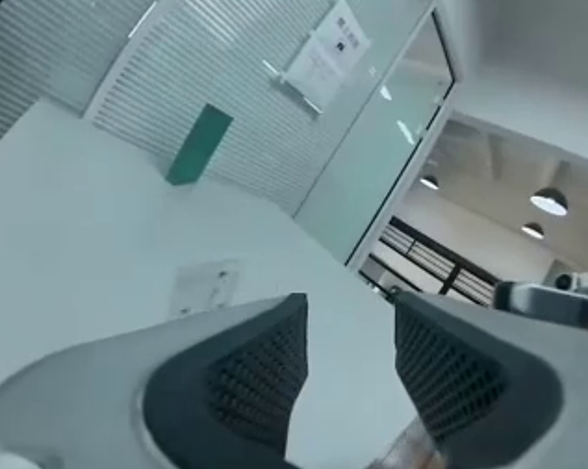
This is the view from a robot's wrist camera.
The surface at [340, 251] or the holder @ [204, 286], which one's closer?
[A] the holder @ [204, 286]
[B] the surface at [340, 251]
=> [A]
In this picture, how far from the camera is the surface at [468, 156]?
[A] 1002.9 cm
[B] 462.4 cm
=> [B]
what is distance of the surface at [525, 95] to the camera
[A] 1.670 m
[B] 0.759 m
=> [A]
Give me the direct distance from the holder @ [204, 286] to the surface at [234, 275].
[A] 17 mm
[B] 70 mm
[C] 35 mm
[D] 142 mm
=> [C]
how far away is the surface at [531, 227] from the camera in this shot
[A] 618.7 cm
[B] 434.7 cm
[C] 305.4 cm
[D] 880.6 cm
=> [B]
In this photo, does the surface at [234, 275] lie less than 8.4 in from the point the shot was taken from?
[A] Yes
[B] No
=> [B]
